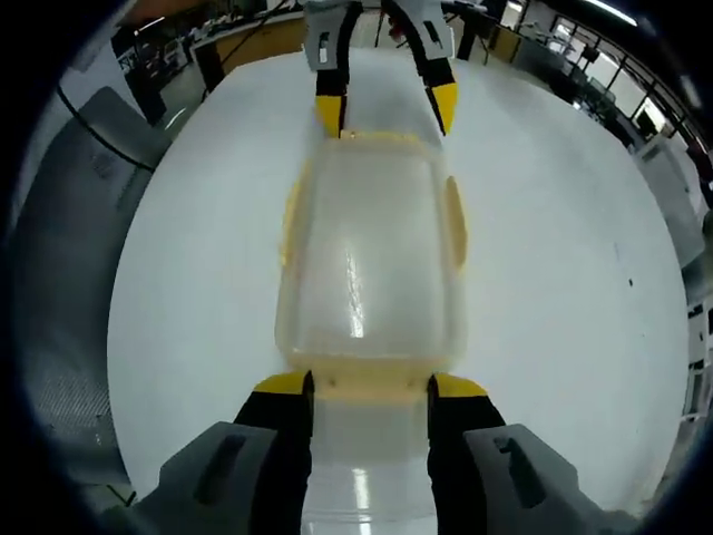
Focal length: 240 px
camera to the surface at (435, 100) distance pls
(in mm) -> It's roughly 141 millimetres from the lens.
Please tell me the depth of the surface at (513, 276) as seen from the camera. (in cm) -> It's 14.7 centimetres away.
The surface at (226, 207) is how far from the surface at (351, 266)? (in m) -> The distance is about 0.114 metres.
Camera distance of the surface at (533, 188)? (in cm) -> It's roughly 18.0 centimetres from the lens.
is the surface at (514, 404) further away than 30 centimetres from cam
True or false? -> False.
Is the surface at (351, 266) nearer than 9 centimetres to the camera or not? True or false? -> False.
